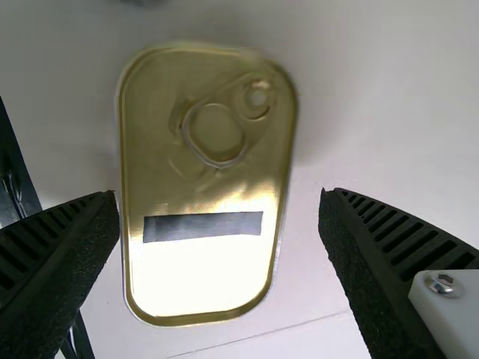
The physical width of the gold tin near x=206, y=179 comes out to 8.2 cm.
